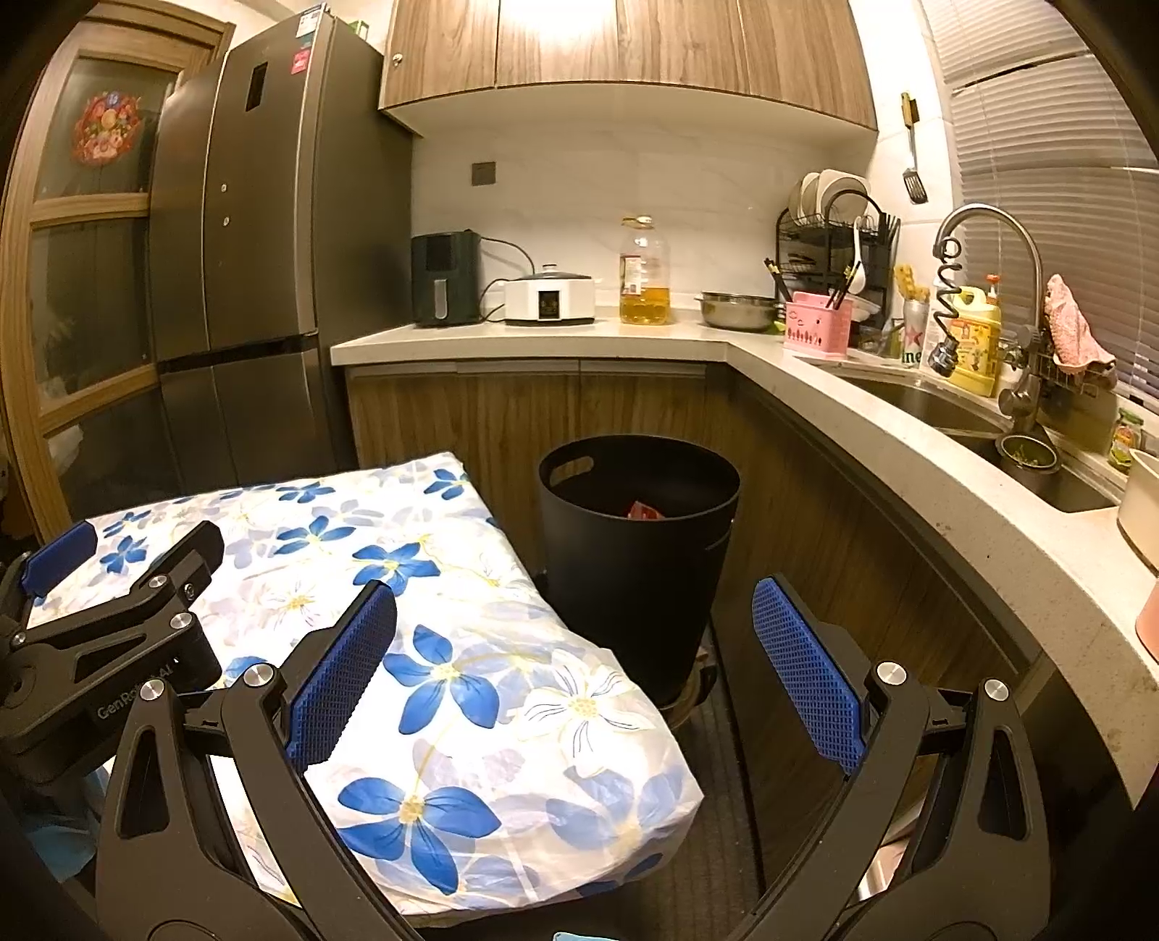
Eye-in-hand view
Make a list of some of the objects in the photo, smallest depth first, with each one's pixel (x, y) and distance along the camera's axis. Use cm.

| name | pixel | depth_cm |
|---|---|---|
| black trash can | [637, 528] | 37.6 |
| pink plastic basket | [816, 329] | 81.2 |
| black dish rack | [879, 234] | 91.2 |
| white rice cooker | [550, 296] | 114.5 |
| glass oil jar | [645, 269] | 119.2 |
| black air fryer | [445, 266] | 120.2 |
| stainless steel pot | [722, 310] | 122.4 |

